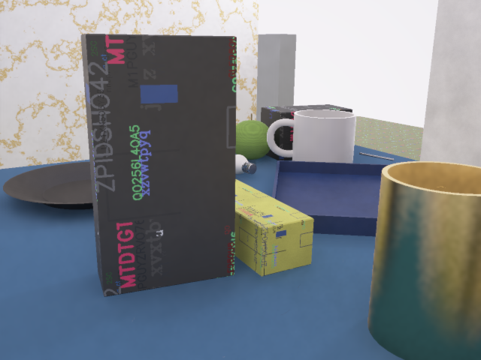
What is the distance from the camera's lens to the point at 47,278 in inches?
14.11

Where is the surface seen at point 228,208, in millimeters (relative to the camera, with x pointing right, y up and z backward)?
(-8, -20, -350)

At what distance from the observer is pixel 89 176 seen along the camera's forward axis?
603 millimetres

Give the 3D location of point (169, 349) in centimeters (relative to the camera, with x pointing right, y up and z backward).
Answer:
(-4.0, -9.6, -27.8)

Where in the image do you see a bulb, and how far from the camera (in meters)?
(243, 166), 0.626 meters

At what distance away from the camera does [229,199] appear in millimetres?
349

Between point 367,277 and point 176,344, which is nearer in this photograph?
point 176,344

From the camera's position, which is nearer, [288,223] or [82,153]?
[288,223]

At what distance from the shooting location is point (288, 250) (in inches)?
14.63

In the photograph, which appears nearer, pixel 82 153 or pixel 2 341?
pixel 2 341

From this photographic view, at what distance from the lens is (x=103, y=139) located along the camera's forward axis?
306 millimetres

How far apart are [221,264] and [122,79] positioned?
14.9 cm

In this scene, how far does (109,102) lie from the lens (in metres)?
0.301

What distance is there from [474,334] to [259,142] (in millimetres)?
469

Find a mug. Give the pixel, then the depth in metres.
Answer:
(428,262), 0.252 metres

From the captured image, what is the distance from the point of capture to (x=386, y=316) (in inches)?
10.89

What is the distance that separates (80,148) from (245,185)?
569mm

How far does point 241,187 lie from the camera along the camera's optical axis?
451 millimetres

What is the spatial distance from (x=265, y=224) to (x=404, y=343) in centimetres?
12.9
